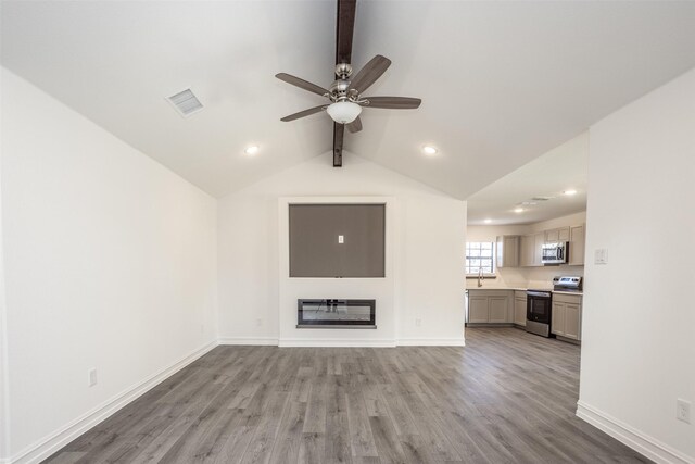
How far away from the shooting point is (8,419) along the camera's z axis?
5.64 feet

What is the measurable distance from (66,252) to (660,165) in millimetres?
4264

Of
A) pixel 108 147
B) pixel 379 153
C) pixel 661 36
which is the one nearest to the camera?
pixel 661 36

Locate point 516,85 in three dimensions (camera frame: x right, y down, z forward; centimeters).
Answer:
(130, -113, 217)

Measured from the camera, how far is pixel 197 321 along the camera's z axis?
13.1ft

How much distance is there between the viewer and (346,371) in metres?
3.50

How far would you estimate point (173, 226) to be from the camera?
3465 millimetres

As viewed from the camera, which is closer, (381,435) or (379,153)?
(381,435)

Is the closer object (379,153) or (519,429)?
(519,429)

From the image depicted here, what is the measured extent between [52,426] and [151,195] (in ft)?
6.79

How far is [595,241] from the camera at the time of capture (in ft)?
7.72

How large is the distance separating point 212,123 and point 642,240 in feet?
12.4

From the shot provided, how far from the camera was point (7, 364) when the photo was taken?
171cm

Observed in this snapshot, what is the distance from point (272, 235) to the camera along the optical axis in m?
4.68

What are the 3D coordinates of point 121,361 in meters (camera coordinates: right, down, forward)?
(-2.09, 1.19, 2.60)

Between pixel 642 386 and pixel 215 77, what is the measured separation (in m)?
3.96

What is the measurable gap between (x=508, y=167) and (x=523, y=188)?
3.62 feet

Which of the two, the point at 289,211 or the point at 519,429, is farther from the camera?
the point at 289,211

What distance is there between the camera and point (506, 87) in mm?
2223

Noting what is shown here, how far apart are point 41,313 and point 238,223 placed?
2.88 m

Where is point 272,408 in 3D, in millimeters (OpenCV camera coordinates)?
(-700, 1632, 2611)

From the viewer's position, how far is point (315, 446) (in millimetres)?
2076

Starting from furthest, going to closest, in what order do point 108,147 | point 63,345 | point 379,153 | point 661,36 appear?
point 379,153 → point 108,147 → point 63,345 → point 661,36
